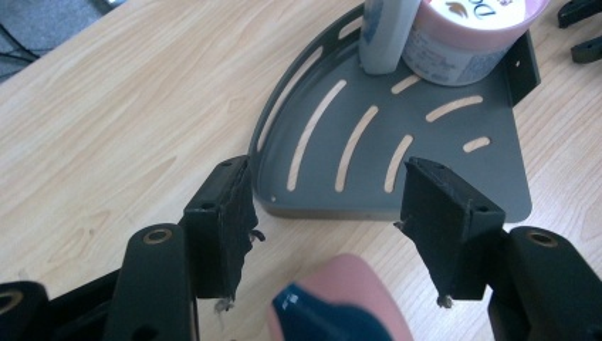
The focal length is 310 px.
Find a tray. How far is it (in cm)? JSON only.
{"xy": [348, 121], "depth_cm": 27.6}
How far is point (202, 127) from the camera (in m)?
0.286
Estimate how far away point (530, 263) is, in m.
0.061
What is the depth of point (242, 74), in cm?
30.1
